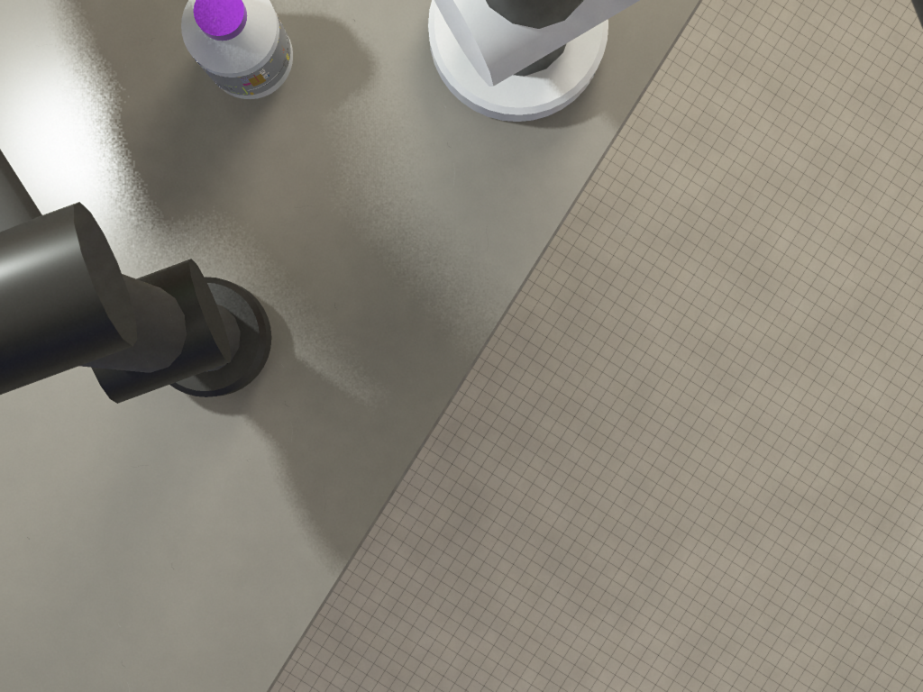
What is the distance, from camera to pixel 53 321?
552mm

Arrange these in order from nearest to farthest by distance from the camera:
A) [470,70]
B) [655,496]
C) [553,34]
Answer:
[553,34], [470,70], [655,496]

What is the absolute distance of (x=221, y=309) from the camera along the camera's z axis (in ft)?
3.07

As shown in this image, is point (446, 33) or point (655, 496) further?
point (655, 496)

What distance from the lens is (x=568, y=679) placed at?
1694 mm

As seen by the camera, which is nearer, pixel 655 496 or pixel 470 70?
pixel 470 70

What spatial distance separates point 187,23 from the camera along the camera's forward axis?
907mm

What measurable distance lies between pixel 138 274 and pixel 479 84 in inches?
10.37

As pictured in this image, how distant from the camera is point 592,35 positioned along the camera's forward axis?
968 mm

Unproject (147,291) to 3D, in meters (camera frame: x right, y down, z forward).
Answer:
(-0.150, -0.026, 0.707)

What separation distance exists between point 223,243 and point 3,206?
0.43 metres

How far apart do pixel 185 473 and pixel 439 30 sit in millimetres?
341

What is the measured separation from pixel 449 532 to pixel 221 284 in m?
0.79

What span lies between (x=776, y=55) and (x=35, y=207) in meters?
1.27

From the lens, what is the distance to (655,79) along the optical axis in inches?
67.07

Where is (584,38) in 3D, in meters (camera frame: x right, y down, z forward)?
(0.080, -0.201, 0.968)

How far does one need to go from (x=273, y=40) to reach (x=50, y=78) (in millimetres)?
185

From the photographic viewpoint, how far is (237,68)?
0.91m

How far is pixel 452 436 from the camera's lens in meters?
1.70

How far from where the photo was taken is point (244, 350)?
96.5 centimetres

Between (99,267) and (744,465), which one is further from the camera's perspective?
(744,465)

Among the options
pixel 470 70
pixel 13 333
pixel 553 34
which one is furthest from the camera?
pixel 470 70

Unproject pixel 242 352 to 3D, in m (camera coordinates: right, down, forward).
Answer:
(-0.143, 0.004, 0.965)
